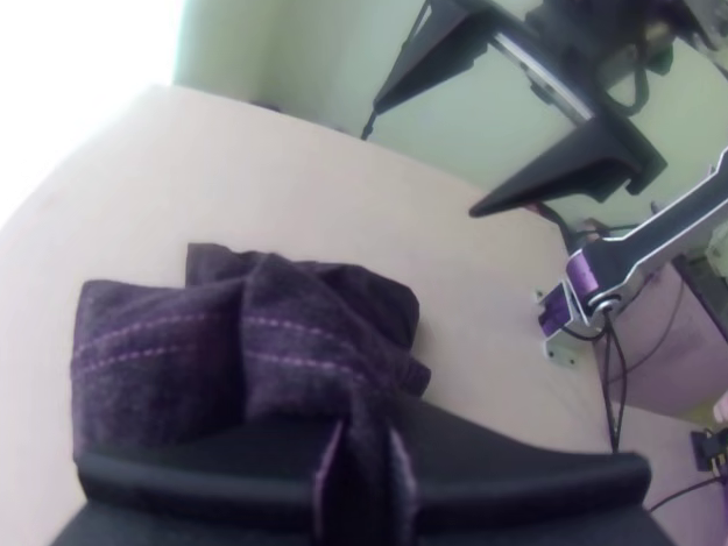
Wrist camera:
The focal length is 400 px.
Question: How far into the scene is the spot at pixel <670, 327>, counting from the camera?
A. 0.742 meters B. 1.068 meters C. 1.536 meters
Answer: A. 0.742 meters

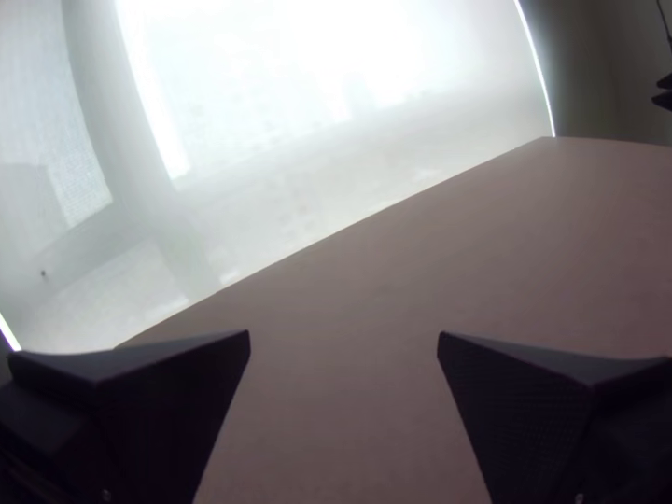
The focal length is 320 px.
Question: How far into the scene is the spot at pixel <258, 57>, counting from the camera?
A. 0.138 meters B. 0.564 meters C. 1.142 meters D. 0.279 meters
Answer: B. 0.564 meters

